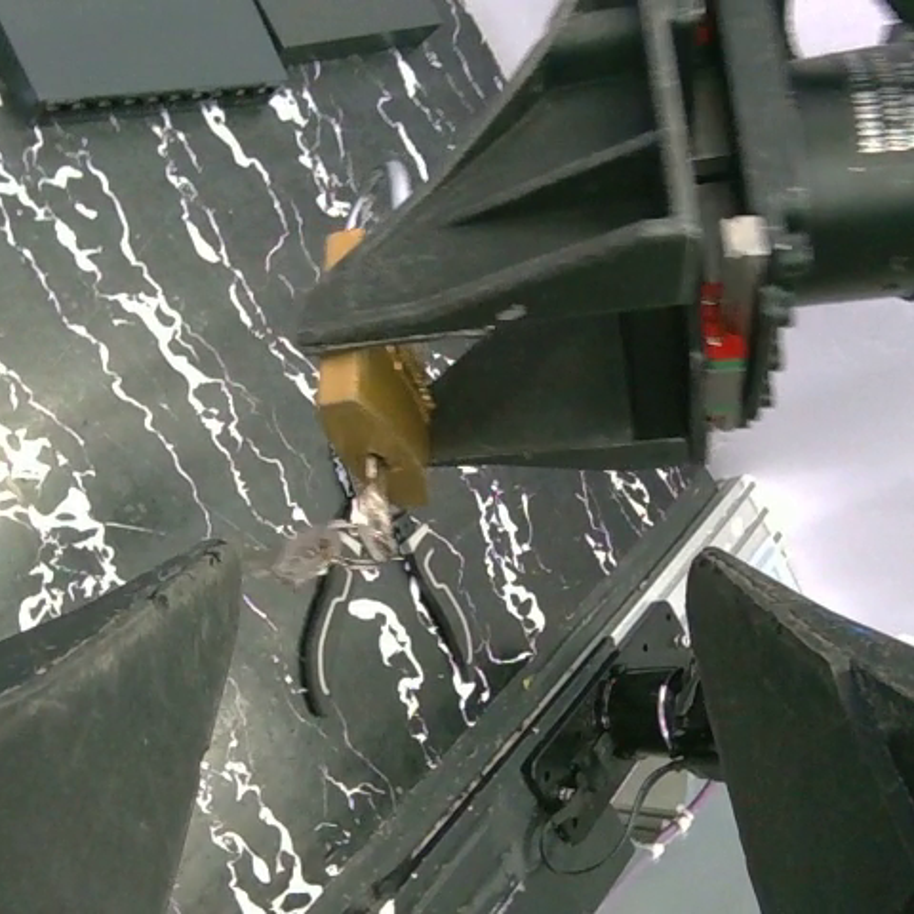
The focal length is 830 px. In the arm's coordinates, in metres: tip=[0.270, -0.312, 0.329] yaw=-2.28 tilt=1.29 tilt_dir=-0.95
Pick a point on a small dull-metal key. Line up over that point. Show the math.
Small dull-metal key: pixel (368, 507)
Where the gripper would land: (32, 667)
Gap right in the image ≈ 0.009 m
Gap up in the image ≈ 0.022 m
Image right, in the arm's axes = (cos(yaw), sin(yaw)) = (cos(-2.28), sin(-2.28)) = (-0.651, -0.759)
Image up, in the arm's axes = (-sin(yaw), cos(yaw)) = (0.759, -0.651)
Move = gap right × image right + gap up × image up = 0.009 × (-0.651, -0.759) + 0.022 × (0.759, -0.651) = (0.011, -0.021) m
Goal = tip + move = (0.270, -0.312) + (0.011, -0.021) = (0.281, -0.333) m
Distance to move = √(0.011² + (-0.021)²) = 0.024 m
Lined up before moving (within 0.02 m)? 0.024 ≥ 0.02, so no
